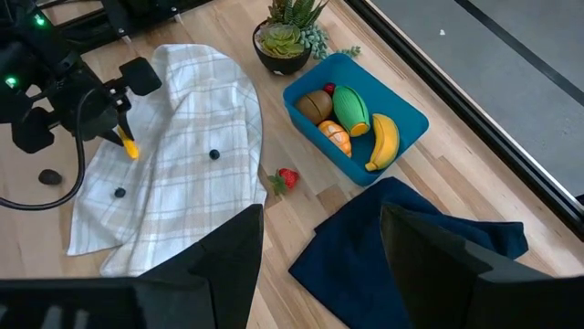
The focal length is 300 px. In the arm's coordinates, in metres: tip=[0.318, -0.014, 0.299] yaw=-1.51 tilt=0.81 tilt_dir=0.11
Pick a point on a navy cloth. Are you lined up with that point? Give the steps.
Navy cloth: at (339, 269)
Where the gripper would land, going straight down: (319, 281)
Gap right in the image ≈ 0.027 m
Gap up in the image ≈ 0.014 m
Image right, in the arm's axes = (cos(yaw), sin(yaw)) = (cos(-1.51), sin(-1.51)) = (0.061, -0.998)
Image up, in the arm's axes = (-sin(yaw), cos(yaw)) = (0.998, 0.061)
Move = gap right × image right + gap up × image up = 0.027 × (0.061, -0.998) + 0.014 × (0.998, 0.061) = (0.016, -0.026) m
Goal = tip + move = (0.318, -0.014) + (0.016, -0.026) = (0.334, -0.040) m
Distance to move = √(0.016² + (-0.026)²) = 0.031 m
Lined up (within 0.02 m)? 0.031 ≥ 0.02, so no
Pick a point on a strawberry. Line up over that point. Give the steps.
Strawberry: at (285, 179)
Where the gripper would land, going straight down: (319, 281)
Gap right in the image ≈ -0.044 m
Gap up in the image ≈ 0.132 m
Image right, in the arm's axes = (cos(yaw), sin(yaw)) = (cos(-1.51), sin(-1.51)) = (0.061, -0.998)
Image up, in the arm's axes = (-sin(yaw), cos(yaw)) = (0.998, 0.061)
Move = gap right × image right + gap up × image up = -0.044 × (0.061, -0.998) + 0.132 × (0.998, 0.061) = (0.129, 0.052) m
Goal = tip + move = (0.318, -0.014) + (0.129, 0.052) = (0.447, 0.038) m
Distance to move = √(0.129² + 0.052²) = 0.139 m
Lined up before the move (within 0.02 m)? 0.139 ≥ 0.02, so no
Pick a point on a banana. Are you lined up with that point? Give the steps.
Banana: at (386, 147)
Where the gripper would land, going straight down: (319, 281)
Gap right in the image ≈ 0.102 m
Gap up in the image ≈ 0.179 m
Image right, in the arm's axes = (cos(yaw), sin(yaw)) = (cos(-1.51), sin(-1.51)) = (0.061, -0.998)
Image up, in the arm's axes = (-sin(yaw), cos(yaw)) = (0.998, 0.061)
Move = gap right × image right + gap up × image up = 0.102 × (0.061, -0.998) + 0.179 × (0.998, 0.061) = (0.185, -0.091) m
Goal = tip + move = (0.318, -0.014) + (0.185, -0.091) = (0.503, -0.105) m
Distance to move = √(0.185² + (-0.091)²) = 0.206 m
Lined up (within 0.02 m)? 0.206 ≥ 0.02, so no
